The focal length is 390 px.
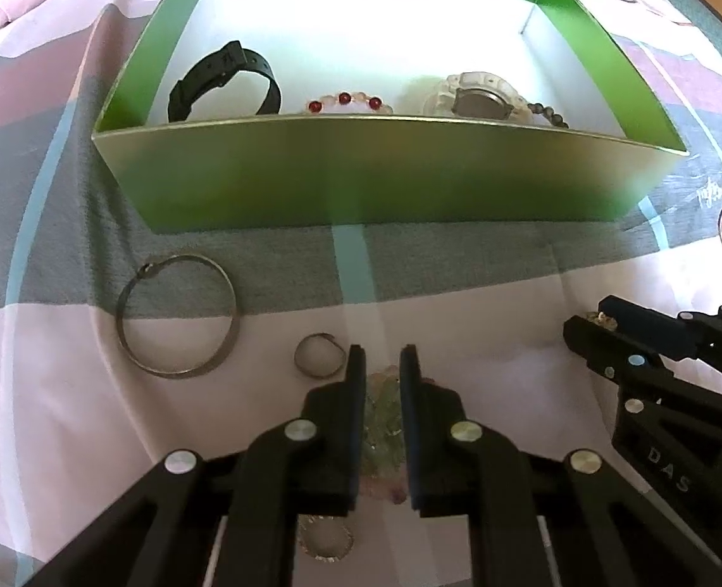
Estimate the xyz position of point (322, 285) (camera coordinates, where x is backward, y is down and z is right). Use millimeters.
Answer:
(-173, -3, -17)

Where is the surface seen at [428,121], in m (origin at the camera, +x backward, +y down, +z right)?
(-0.122, -0.058, 0.023)

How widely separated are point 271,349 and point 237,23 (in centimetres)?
24.6

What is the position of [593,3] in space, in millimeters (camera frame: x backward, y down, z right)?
(-350, -391, 319)

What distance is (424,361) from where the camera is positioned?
0.17m

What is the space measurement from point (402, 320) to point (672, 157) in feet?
0.54

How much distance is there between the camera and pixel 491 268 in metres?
0.18

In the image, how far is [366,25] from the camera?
0.25 m

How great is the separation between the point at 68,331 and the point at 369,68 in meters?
0.24

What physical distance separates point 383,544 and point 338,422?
0.285 ft

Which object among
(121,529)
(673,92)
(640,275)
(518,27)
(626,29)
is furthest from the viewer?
(626,29)

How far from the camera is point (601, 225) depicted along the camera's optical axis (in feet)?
0.67

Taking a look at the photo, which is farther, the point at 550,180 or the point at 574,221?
the point at 574,221

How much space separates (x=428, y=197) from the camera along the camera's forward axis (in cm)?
16.8

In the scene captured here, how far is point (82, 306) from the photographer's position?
0.15m

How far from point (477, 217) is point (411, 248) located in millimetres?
39

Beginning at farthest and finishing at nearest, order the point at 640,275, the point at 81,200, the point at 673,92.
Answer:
the point at 673,92 > the point at 640,275 > the point at 81,200

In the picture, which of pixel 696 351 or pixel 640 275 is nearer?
pixel 696 351

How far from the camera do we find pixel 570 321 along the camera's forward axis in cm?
16.3

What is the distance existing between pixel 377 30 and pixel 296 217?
0.18m

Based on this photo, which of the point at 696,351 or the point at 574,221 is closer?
the point at 696,351

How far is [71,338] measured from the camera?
0.483 feet

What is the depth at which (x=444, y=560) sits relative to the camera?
0.437 ft
